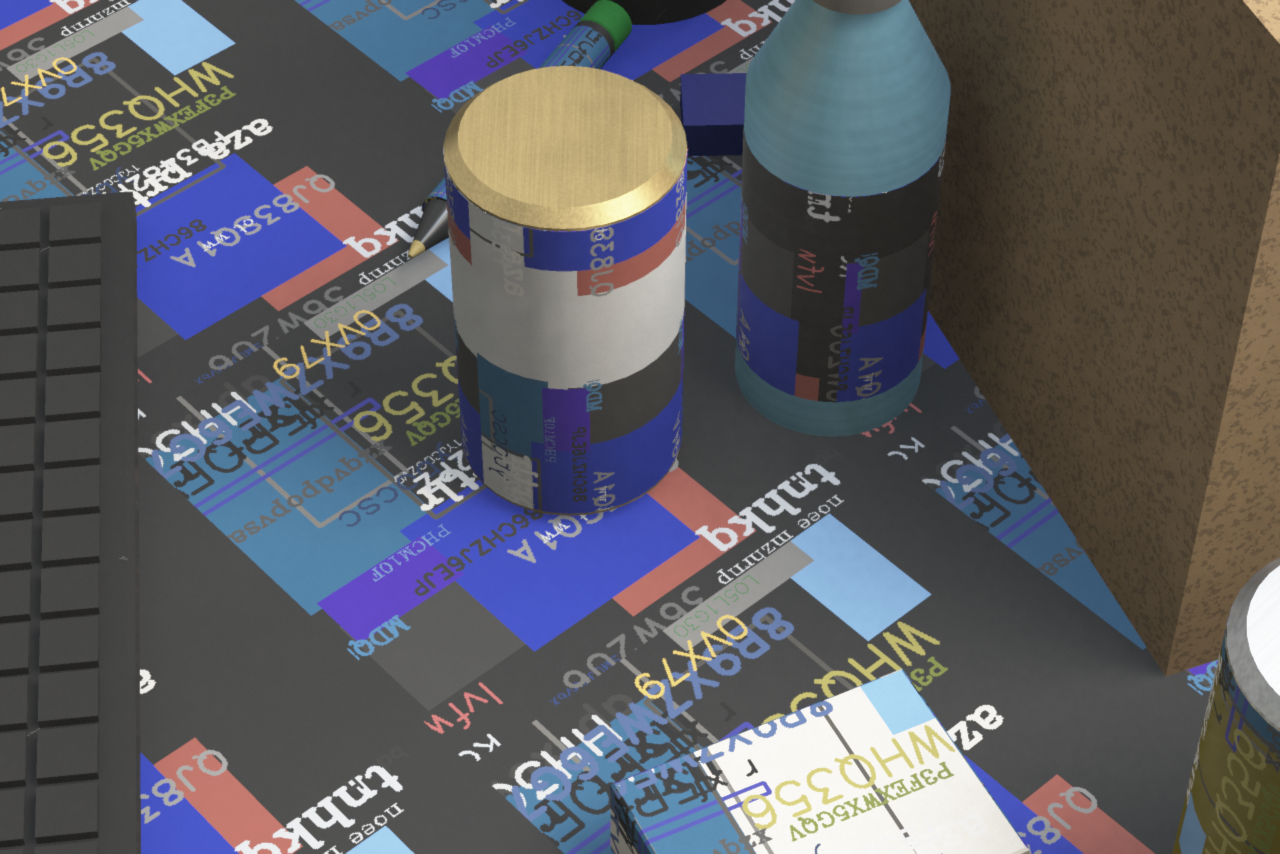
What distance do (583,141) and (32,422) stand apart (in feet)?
0.644

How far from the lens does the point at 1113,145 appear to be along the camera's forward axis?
0.745m

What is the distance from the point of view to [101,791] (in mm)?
759

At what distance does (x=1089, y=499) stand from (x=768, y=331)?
0.106 meters

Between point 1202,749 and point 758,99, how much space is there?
0.223 meters

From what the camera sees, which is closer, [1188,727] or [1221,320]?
[1221,320]

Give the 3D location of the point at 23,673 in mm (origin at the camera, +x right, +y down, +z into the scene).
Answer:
(-169, 67, 786)

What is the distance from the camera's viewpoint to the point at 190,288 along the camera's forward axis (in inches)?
35.84

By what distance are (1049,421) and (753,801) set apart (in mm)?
165

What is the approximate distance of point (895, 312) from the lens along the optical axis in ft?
2.742

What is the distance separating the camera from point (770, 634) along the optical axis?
81.4cm

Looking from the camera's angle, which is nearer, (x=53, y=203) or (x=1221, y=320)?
(x=1221, y=320)

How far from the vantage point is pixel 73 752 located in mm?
764

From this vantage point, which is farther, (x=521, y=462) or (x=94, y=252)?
(x=94, y=252)

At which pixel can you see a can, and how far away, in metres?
[568, 287], 0.772 metres

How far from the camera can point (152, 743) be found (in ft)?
2.584

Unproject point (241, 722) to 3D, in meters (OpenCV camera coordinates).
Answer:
(-0.110, 0.082, 0.793)

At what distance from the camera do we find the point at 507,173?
2.511 feet
